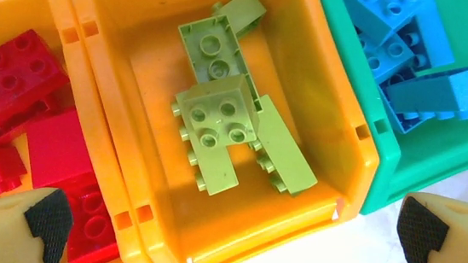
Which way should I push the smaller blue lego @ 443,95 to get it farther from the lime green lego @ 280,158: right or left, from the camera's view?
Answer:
Right
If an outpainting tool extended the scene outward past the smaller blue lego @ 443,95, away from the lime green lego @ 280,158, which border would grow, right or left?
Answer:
Right
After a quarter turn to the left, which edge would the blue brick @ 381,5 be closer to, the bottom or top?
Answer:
Top
